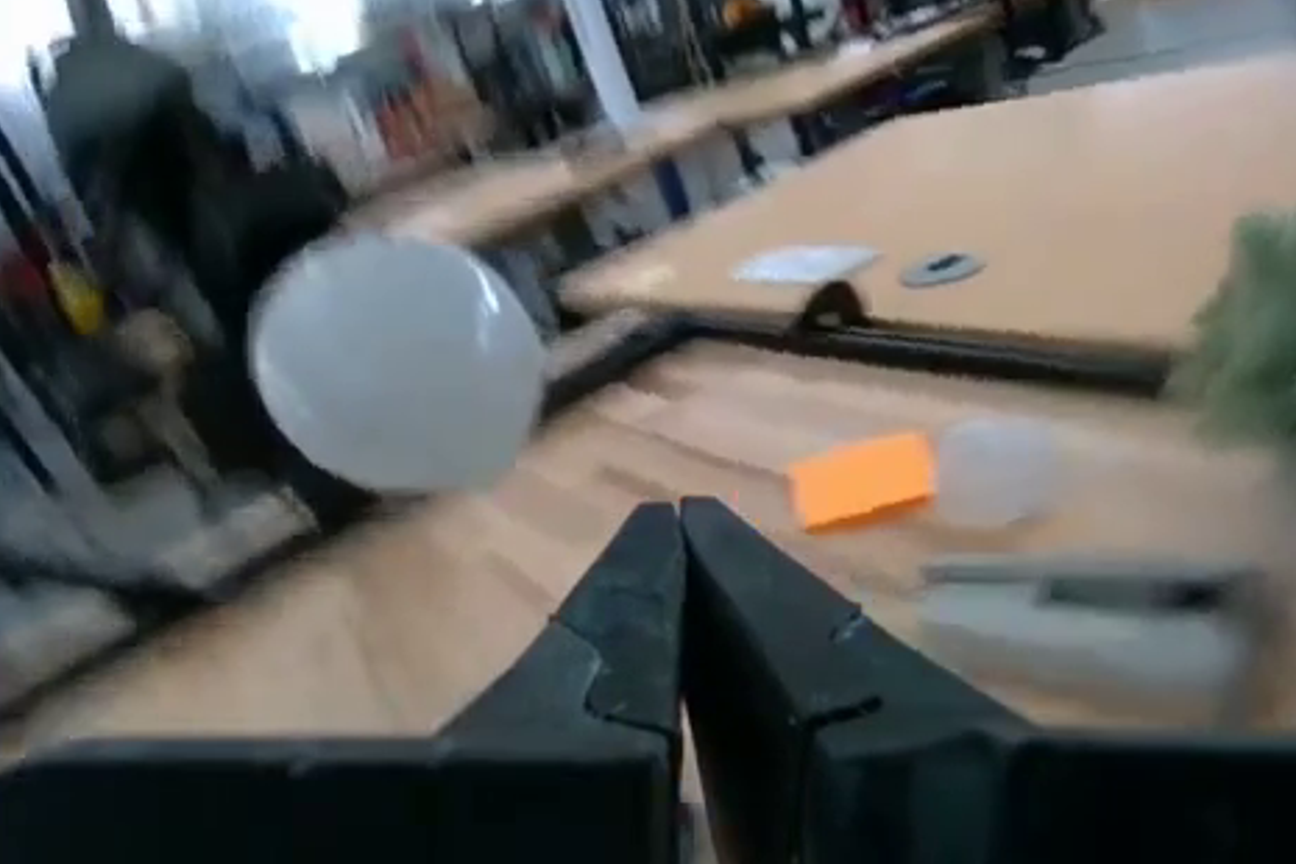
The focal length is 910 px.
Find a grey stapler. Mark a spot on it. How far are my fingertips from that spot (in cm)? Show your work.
Where the fingertips would meet: pixel (691, 543), depth ≈ 10.9 cm
Grey stapler: pixel (1135, 636), depth ≈ 32.2 cm
Ahead = object depth - fingertip depth = 32.2 - 10.9 = 21.3 cm
Right of the fingertips ≈ 17.9 cm
Down from the fingertips ≈ 7.0 cm
Straight-line distance = √(ahead² + right² + down²) = √(21.3² + 17.9² + 7.0²) = 28.7 cm
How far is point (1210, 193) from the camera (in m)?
0.754
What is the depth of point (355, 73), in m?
4.242
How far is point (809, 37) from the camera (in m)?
3.719
